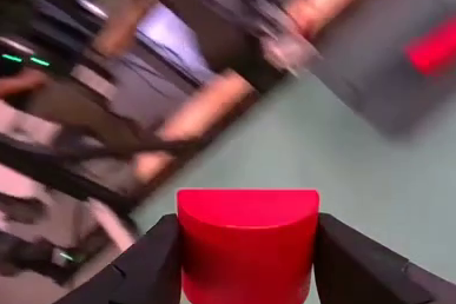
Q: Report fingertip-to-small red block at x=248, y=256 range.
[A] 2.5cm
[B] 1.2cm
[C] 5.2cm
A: A
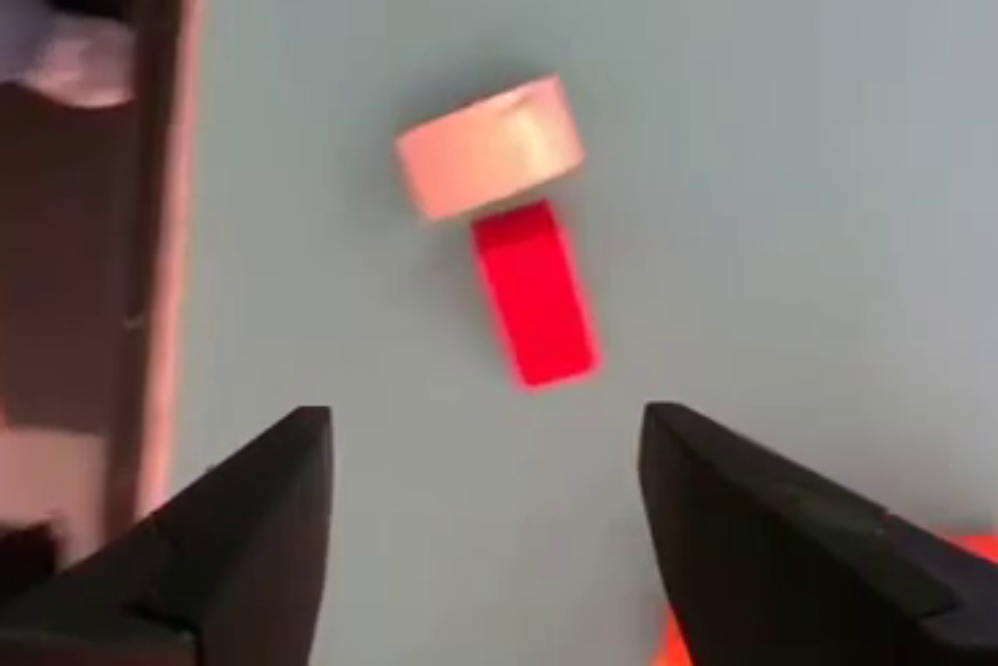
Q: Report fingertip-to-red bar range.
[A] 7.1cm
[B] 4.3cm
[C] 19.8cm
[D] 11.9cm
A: C
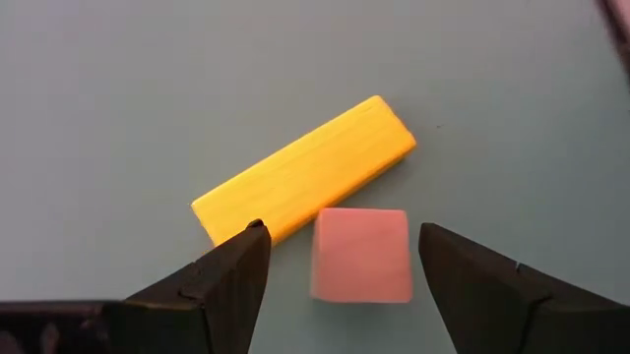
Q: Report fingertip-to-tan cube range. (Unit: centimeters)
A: 0.8cm
